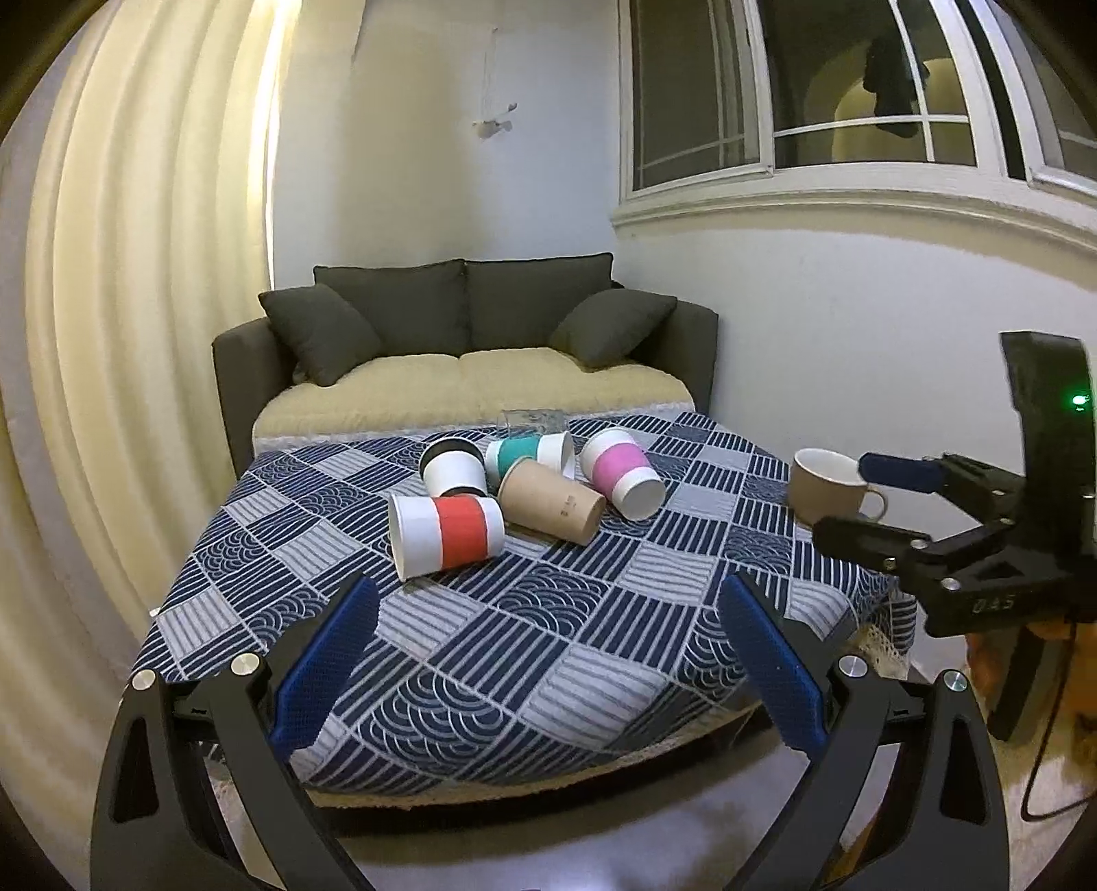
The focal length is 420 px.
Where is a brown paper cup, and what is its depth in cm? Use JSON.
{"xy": [539, 499], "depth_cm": 38.8}
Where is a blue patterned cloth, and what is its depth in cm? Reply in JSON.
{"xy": [546, 660], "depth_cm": 27.0}
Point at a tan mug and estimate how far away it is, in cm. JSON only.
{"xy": [824, 484], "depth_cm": 38.2}
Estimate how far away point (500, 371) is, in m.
1.17
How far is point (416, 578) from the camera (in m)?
0.35
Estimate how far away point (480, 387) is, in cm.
104.6
